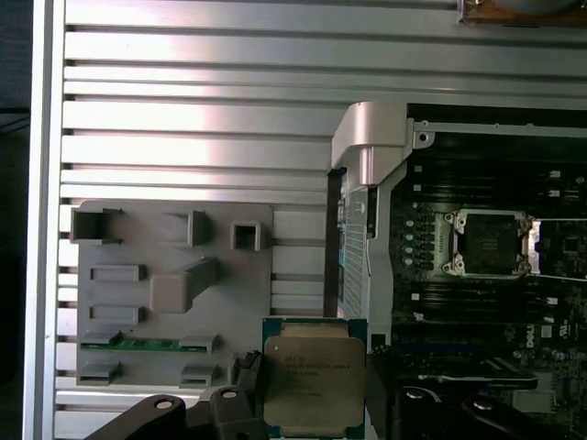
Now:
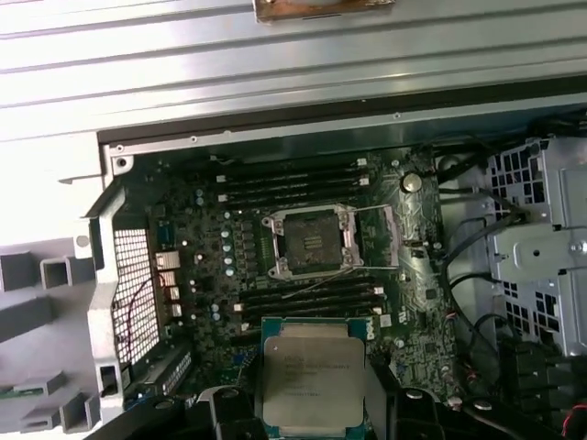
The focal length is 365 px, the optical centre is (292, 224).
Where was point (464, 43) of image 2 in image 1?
out of view
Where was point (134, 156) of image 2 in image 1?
[435, 133]
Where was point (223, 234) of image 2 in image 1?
[408, 223]
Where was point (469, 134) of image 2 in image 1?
out of view
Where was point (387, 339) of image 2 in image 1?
[545, 350]
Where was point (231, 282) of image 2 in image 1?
[404, 271]
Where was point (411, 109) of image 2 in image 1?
out of view
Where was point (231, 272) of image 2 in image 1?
[410, 261]
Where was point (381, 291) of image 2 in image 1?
[555, 301]
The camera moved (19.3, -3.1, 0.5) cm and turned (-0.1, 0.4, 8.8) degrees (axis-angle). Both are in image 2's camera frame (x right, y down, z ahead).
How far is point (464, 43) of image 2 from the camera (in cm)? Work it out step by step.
Same point in image 1: out of view, so can't triangulate
Depth by eye ≈ 41.3 cm
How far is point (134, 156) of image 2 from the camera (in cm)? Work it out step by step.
Same point in image 1: (435, 133)
Lens distortion: small
With the camera's turn undone = (435, 133) rotated by (0.1, -0.4, -8.8) degrees = (417, 112)
Disparity in x = 417 - 134 = 283 px
Pixels from centre = 417 - 292 = 125 px
Depth = (focal length × move right - pixels from centre × move ahead) / disparity = (365 × 19.3 - 125 × 0.5) / 283 = (7044.5 - 62.5) / 283 = 6982 / 283 = 24.7 cm
